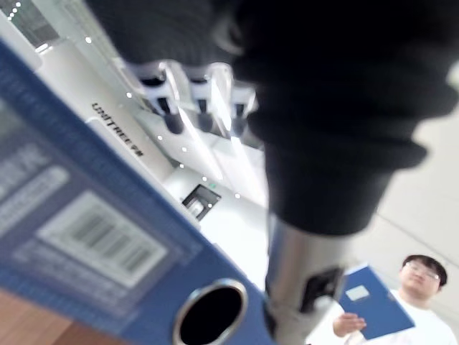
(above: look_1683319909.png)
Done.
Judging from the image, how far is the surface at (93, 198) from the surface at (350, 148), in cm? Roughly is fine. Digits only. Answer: 7
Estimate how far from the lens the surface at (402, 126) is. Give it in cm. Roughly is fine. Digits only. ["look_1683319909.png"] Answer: 4
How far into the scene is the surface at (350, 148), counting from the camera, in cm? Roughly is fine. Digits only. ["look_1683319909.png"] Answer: 5
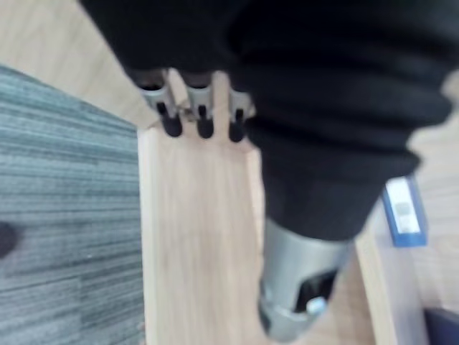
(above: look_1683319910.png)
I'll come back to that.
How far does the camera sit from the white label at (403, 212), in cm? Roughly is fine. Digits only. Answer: 29
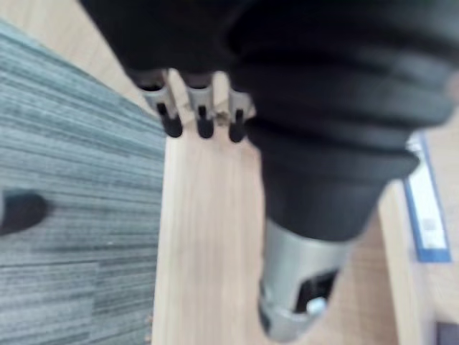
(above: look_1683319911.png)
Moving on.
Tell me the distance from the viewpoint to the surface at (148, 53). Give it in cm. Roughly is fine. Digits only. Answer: 6
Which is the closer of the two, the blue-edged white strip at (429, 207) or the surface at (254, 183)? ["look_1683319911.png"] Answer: blue-edged white strip at (429, 207)
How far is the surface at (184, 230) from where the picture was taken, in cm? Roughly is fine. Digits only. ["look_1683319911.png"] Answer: 48
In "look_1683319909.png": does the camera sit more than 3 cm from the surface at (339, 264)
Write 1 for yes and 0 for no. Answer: 1
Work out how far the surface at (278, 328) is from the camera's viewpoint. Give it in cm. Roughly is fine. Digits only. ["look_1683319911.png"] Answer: 8
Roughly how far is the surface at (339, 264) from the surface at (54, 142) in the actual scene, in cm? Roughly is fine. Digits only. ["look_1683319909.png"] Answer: 9
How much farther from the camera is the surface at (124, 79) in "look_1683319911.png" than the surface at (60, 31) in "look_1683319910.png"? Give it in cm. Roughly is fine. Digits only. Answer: 12
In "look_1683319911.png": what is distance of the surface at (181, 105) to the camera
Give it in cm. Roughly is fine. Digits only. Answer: 44
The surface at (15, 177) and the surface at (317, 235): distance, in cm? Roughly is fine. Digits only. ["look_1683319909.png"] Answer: 8
